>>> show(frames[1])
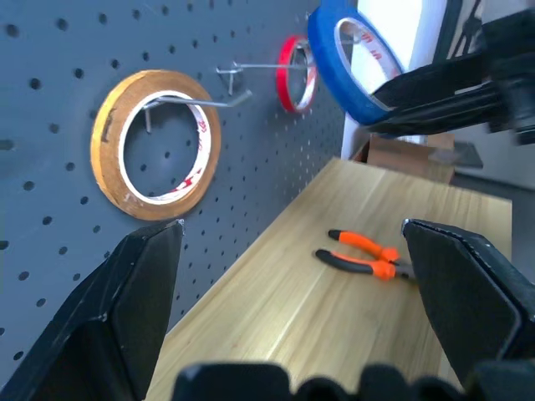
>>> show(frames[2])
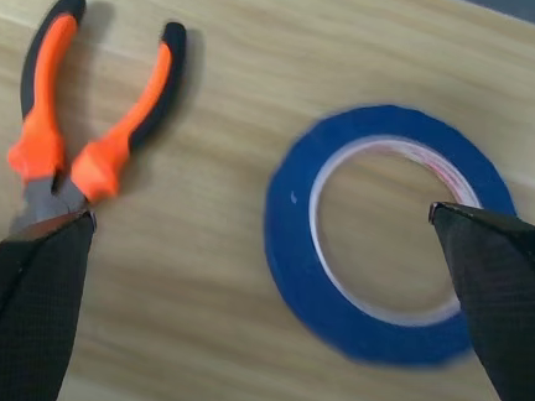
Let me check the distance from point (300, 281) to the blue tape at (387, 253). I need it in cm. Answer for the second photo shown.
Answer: 4.6
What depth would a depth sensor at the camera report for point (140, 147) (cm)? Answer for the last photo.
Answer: 20.8
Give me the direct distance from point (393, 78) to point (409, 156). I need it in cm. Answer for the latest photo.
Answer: 4.4
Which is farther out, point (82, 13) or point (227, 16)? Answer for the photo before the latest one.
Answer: point (227, 16)
